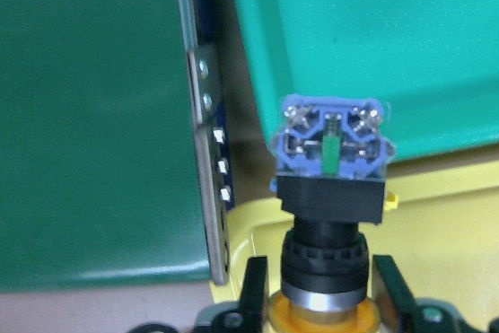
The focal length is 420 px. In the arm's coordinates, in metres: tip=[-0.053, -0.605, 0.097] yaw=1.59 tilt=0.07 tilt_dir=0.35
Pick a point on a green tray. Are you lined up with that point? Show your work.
Green tray: at (440, 16)
Spot straight below the gripper: (319, 281)
Offset right in the picture ≈ 0.077 m
Offset up in the picture ≈ 0.106 m
Picture right, in the arm's axes = (cos(yaw), sin(yaw)) = (cos(1.59), sin(1.59)) = (-0.019, 1.000)
Picture up, in the arm's axes = (-sin(yaw), cos(yaw)) = (-1.000, -0.019)
Move = offset right * picture right + offset up * picture up = 0.077 * (-0.019, 1.000) + 0.106 * (-1.000, -0.019) = (-0.107, 0.075) m
Goal = tip + move = (-0.053, -0.605) + (-0.107, 0.075) = (-0.160, -0.530) m
Length of the move = sqrt((-0.107)^2 + 0.075^2) = 0.131 m
Lined up (within 0.02 m)? 0.131 >= 0.02, so no
